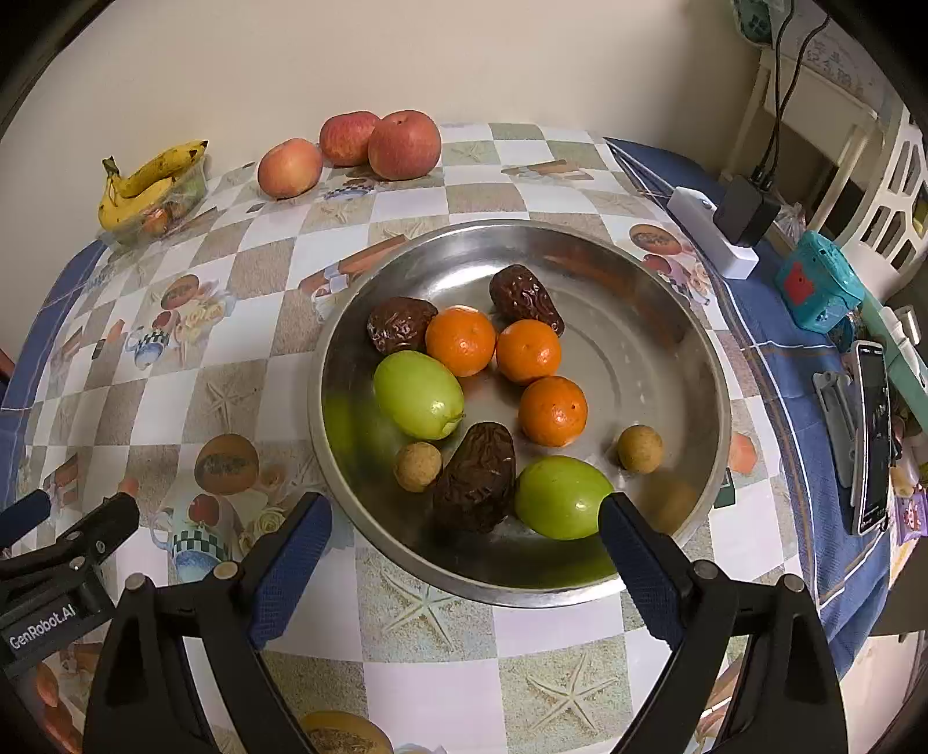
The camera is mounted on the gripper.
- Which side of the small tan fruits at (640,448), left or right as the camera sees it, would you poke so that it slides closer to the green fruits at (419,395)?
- right
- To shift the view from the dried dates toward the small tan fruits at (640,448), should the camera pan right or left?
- right
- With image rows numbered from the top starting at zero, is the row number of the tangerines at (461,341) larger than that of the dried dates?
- no
